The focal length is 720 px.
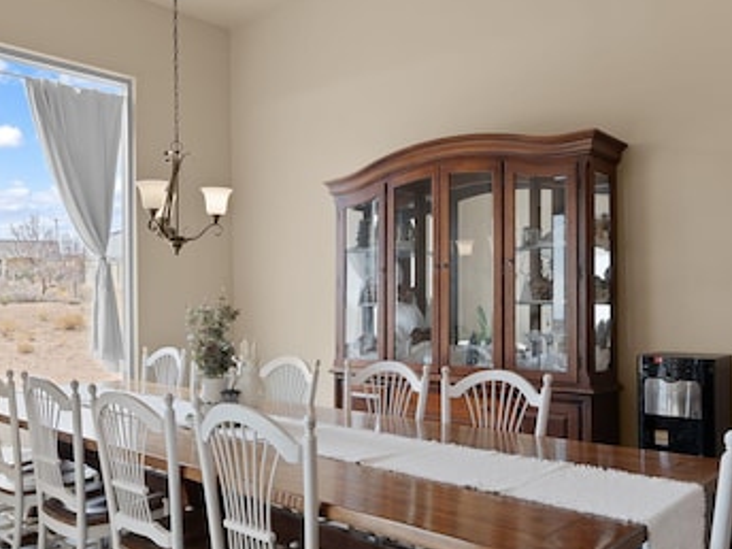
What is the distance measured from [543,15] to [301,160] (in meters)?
2.01

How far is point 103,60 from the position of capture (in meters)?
5.11

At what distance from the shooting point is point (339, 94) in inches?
204

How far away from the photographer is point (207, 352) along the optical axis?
3120mm

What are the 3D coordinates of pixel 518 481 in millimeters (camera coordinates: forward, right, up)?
(2184, 448, -621)

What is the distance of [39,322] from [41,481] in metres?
2.12

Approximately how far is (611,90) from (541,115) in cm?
39

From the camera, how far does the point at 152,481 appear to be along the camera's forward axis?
293cm

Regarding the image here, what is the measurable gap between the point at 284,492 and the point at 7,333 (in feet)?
11.2

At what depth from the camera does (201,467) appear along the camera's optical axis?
7.05 feet

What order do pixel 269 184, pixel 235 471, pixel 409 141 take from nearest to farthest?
pixel 235 471 < pixel 409 141 < pixel 269 184

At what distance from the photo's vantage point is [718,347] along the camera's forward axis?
356cm

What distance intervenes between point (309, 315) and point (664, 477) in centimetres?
338

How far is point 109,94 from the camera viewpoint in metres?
5.16

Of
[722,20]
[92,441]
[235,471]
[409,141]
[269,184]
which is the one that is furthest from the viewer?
[269,184]

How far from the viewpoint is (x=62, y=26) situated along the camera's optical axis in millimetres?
4887

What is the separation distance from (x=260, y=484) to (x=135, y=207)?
376 cm

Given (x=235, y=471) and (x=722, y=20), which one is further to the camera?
(x=722, y=20)

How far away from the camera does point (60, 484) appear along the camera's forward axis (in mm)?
2880

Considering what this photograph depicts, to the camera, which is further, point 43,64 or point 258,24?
point 258,24

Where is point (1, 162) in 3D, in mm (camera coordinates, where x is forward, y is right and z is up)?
(4676, -2437, 744)

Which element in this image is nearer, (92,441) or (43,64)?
(92,441)

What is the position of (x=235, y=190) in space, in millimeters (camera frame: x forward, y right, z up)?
(5891, -1080, 683)
